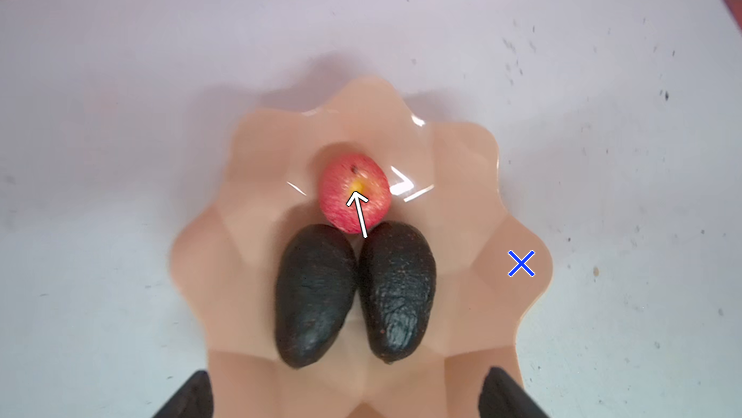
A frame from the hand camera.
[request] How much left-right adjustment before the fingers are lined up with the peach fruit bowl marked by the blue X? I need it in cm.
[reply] right by 14.1
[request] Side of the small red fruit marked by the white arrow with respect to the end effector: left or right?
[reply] right
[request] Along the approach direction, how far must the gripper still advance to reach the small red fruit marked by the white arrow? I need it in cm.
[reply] 17.9
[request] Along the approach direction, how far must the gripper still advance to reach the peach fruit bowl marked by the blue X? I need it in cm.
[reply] 16.2
